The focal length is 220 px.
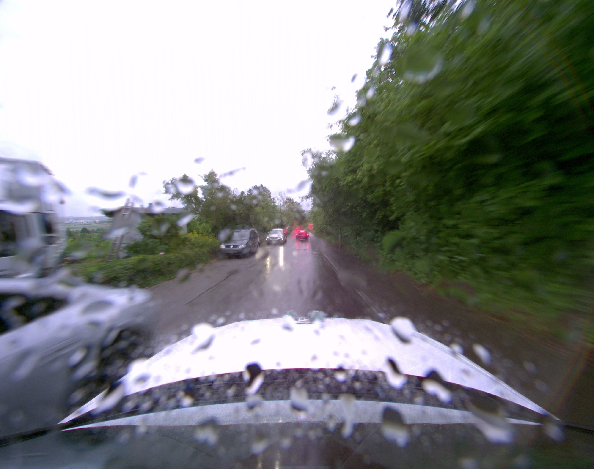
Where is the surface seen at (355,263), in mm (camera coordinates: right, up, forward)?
(2207, -1228, 9059)

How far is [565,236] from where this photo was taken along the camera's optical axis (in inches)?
120

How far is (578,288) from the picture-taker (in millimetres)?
3065

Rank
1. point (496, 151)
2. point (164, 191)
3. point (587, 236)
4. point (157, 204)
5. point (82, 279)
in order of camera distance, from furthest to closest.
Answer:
point (164, 191) → point (157, 204) → point (496, 151) → point (587, 236) → point (82, 279)

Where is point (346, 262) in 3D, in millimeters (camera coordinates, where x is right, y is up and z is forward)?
(1924, -1239, 9400)

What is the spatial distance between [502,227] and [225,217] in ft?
63.8

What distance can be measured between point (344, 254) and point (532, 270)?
30.1 ft

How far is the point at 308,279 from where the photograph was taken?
22.8ft

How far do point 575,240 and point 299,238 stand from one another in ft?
87.2

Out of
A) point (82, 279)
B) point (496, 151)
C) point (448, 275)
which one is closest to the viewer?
point (82, 279)

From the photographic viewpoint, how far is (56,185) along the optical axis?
18.6 feet

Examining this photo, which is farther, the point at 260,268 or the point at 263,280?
the point at 260,268

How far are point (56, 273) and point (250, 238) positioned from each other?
1239 centimetres

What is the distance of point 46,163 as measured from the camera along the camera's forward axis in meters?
5.54

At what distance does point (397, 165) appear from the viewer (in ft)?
17.0

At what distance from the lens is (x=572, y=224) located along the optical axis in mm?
2696

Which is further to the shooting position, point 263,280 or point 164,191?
point 164,191

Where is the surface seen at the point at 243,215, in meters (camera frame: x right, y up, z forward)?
(-4.35, 1.32, 16.65)

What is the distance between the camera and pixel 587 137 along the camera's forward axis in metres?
2.66

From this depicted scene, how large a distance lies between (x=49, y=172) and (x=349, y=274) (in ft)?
27.7

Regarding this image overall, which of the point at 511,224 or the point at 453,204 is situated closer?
the point at 511,224

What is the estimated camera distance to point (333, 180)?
10287mm

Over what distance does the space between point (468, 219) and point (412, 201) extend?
199cm
